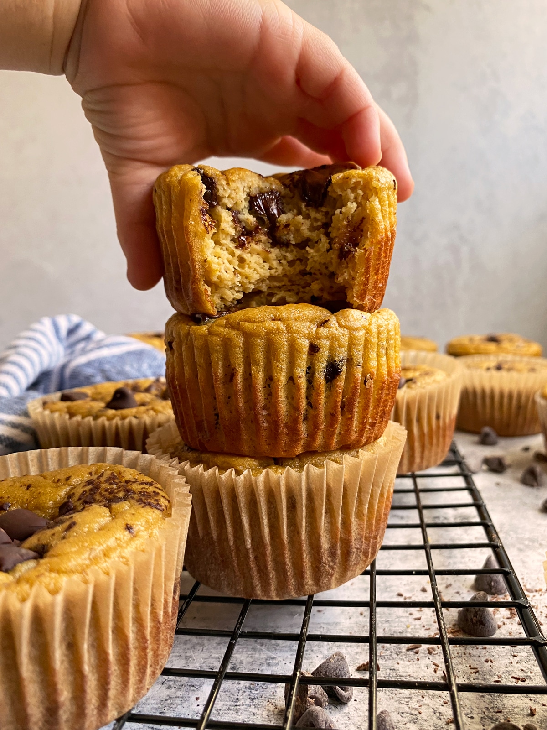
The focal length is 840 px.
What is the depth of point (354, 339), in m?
0.226
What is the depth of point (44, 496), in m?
0.215
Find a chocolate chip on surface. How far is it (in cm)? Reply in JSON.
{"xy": [335, 671], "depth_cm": 21.3}
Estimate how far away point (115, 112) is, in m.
0.252
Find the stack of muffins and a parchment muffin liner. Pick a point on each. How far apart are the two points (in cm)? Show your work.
Stack of muffins: pixel (281, 370), depth ≈ 22.5 cm
Parchment muffin liner: pixel (288, 520), depth ≈ 23.4 cm
Gap in the image plane ≈ 4.2 cm
Depth gap = 23.4 - 22.5 = 0.9 cm
Straight-line distance = √(gap in the image plane² + depth gap²) = √(4.2² + 0.9²) = 4.3 cm
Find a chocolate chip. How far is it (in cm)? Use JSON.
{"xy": [307, 697], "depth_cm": 20.6}
